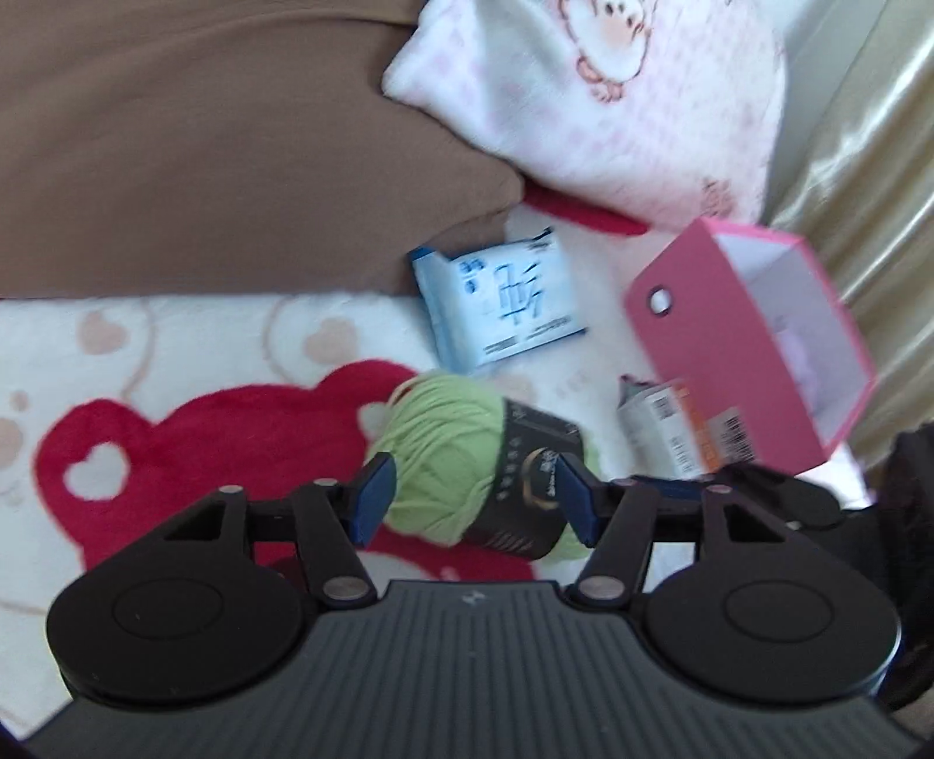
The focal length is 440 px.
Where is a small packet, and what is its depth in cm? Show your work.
Position in the image: (501, 301)
Edges: (485, 249), (515, 354)
Size in the image = sqrt((515 - 485)^2 + (354 - 249)^2) = 109 px
Actual size ≈ 6.9 cm
Distance = focal length * actual size / size in the image = 440 * 6.9 / 109 = 27.9 cm
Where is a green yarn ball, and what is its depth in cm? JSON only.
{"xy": [442, 436], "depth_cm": 17.6}
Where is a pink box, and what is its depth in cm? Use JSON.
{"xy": [737, 312], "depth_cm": 26.7}
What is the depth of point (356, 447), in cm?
22.1
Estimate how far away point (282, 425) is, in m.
0.207
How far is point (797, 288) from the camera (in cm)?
43.4
